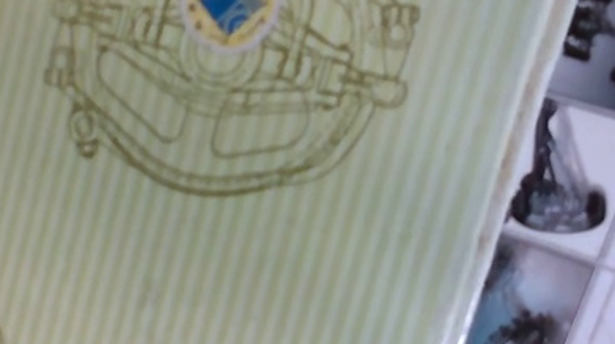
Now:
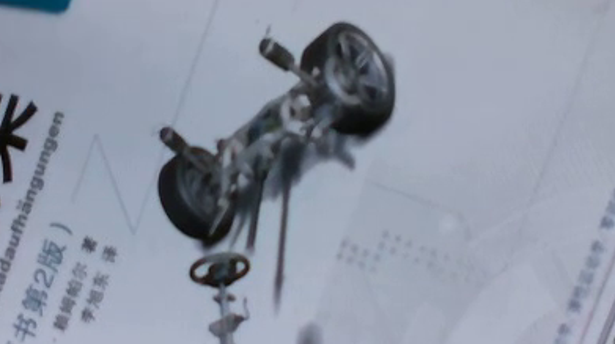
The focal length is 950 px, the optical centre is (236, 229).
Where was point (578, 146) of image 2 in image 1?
out of view
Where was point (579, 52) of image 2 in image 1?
out of view
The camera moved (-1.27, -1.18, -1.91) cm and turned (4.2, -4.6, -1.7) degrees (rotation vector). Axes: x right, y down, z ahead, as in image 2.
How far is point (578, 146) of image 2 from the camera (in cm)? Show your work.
Match in image 1: out of view, so can't triangulate
Depth ≈ 19.6 cm
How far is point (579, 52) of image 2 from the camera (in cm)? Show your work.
Match in image 1: out of view, so can't triangulate
Depth ≈ 19.7 cm
